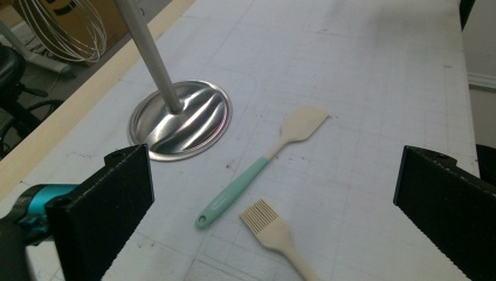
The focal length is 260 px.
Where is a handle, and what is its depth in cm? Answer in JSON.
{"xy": [229, 194], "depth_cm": 27.4}
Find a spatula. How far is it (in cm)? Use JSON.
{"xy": [303, 120], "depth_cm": 33.0}
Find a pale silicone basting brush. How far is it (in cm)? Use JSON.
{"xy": [267, 225], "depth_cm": 25.2}
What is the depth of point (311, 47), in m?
0.42
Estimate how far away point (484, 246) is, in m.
0.06
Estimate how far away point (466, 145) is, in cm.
28.6
